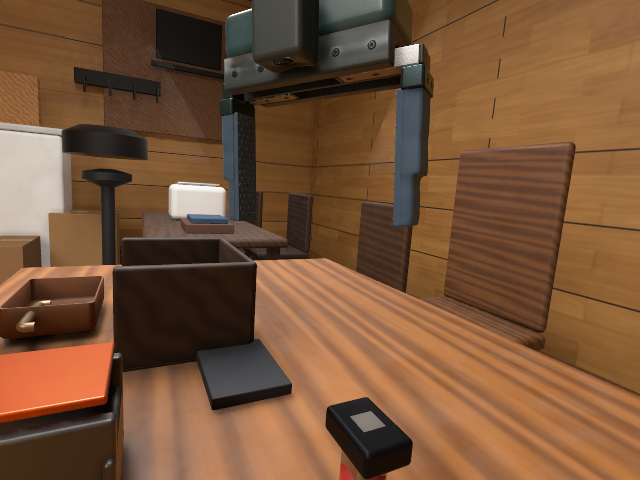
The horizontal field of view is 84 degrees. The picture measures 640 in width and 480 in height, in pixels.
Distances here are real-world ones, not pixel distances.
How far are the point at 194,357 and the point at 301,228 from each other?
2497 millimetres

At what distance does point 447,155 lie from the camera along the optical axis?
2812 mm

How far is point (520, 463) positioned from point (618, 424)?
16.3 cm

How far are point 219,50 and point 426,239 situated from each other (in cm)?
323.6

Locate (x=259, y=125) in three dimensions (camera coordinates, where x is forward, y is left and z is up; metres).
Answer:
(4.631, 0.783, 1.482)

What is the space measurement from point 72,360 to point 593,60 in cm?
254.4

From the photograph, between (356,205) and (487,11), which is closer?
(487,11)

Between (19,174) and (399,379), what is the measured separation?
363.4cm

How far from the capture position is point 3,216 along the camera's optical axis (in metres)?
2.930

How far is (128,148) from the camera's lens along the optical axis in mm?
2771

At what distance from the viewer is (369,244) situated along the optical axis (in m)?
2.080

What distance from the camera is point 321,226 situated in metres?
4.772

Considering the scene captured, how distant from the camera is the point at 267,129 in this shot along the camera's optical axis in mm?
4685

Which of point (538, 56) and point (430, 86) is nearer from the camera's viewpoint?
point (430, 86)

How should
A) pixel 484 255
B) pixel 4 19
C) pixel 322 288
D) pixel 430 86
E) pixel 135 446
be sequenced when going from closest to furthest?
pixel 430 86 < pixel 135 446 < pixel 322 288 < pixel 484 255 < pixel 4 19

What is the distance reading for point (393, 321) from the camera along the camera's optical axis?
0.670m

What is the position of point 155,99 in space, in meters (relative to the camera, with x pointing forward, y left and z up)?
(3.977, 1.829, 1.562)

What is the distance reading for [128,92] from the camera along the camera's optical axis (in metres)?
3.854

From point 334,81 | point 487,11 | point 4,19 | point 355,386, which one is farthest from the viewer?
point 4,19

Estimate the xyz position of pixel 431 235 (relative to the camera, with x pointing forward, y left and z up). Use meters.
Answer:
(2.970, -0.926, 0.037)

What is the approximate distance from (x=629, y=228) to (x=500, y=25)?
1.548 m

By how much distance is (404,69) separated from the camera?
7.36 inches

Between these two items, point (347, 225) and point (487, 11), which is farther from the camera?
point (347, 225)
